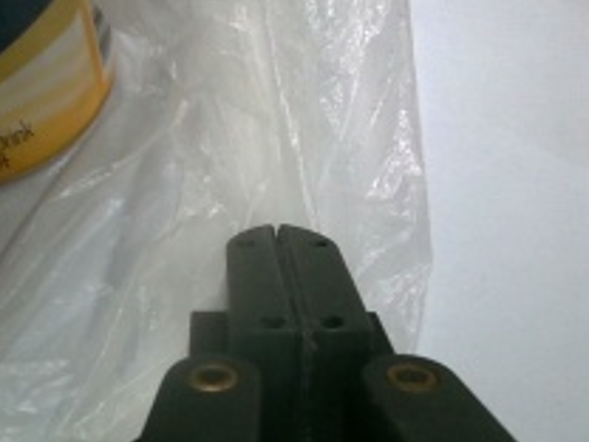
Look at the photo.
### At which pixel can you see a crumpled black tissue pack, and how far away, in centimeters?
I can't tell, because I don't see any crumpled black tissue pack.

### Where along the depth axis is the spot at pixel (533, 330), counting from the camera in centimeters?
12.5 cm

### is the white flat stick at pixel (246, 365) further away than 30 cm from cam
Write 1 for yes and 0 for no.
This image doesn't seem to have a white flat stick in it.

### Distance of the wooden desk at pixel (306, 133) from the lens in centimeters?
I can't answer that: there isn't a wooden desk in the photo.

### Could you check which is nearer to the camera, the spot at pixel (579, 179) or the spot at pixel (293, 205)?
The spot at pixel (293, 205)

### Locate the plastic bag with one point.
(253, 114)

